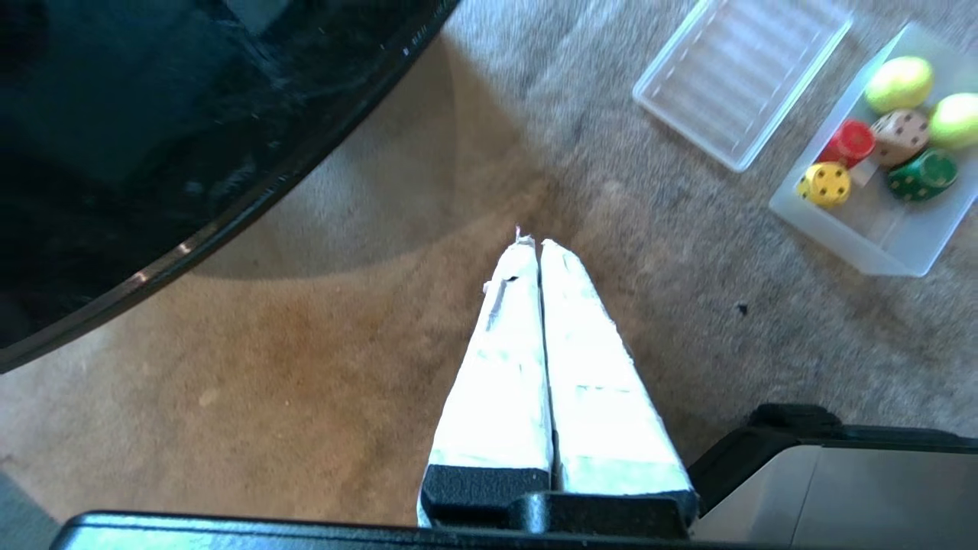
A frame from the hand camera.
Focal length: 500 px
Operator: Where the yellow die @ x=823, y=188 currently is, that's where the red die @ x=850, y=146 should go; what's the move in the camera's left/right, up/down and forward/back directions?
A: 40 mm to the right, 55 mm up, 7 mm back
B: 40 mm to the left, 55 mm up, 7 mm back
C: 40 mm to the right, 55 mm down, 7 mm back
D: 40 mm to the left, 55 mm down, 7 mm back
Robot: D
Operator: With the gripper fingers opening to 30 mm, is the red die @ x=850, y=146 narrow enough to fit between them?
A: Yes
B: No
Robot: B
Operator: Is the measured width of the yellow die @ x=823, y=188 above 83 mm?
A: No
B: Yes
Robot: A
